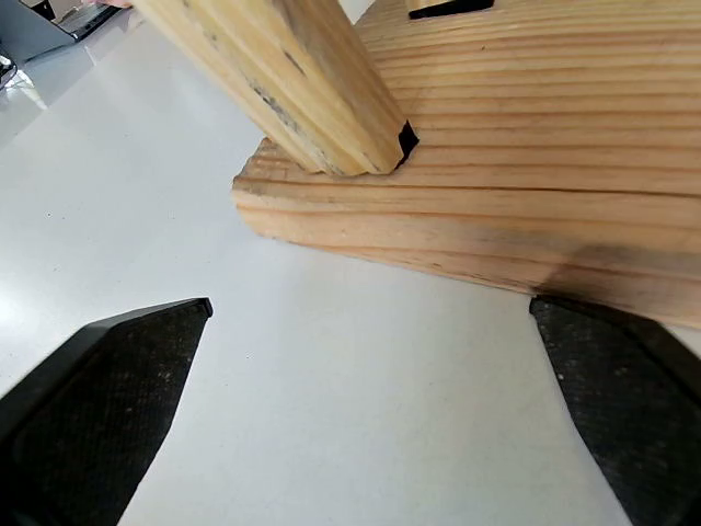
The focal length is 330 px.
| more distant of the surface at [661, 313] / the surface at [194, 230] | the surface at [194, 230] |
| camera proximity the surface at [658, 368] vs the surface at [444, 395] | the surface at [658, 368] |
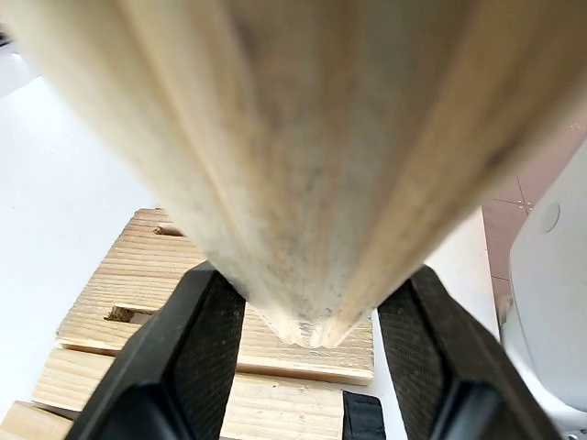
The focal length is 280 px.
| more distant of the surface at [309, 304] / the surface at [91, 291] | the surface at [91, 291] |
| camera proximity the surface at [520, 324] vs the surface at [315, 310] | the surface at [315, 310] |
